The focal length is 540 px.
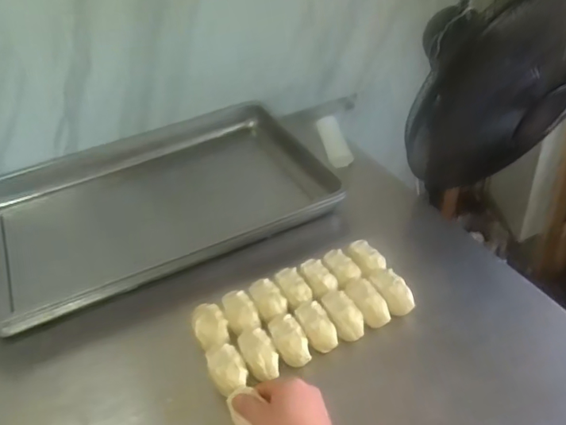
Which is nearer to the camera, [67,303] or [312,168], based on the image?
[67,303]

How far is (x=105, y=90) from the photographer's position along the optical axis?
1030mm

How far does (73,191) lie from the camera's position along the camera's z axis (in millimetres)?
1100

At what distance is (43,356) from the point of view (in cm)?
76.6

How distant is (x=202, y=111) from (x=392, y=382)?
69.4cm

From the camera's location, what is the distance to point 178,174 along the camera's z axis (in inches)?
46.62

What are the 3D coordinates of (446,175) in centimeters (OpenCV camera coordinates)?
(30.8, -7.0, 99.6)

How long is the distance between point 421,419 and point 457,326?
15.6cm

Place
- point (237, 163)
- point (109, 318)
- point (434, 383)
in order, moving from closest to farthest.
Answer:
point (434, 383), point (109, 318), point (237, 163)

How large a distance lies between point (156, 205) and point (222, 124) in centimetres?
23.0

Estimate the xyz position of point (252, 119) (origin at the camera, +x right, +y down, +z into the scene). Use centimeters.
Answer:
(-6.8, -20.4, 117.9)

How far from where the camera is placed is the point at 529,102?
0.837m

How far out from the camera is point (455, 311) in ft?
2.445

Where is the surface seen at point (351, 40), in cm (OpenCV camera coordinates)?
(15.2, -38.2, 118.2)

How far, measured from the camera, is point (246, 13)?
41.42 inches

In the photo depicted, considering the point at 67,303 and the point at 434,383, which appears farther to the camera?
the point at 67,303

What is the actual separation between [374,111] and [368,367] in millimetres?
747

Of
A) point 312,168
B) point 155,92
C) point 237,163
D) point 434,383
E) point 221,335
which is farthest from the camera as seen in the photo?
point 237,163

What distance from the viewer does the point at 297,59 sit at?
3.779 ft

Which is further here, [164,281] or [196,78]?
[196,78]

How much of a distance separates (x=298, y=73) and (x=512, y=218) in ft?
2.451

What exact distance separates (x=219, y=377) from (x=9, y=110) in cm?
63.7

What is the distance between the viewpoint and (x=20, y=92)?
95.5cm
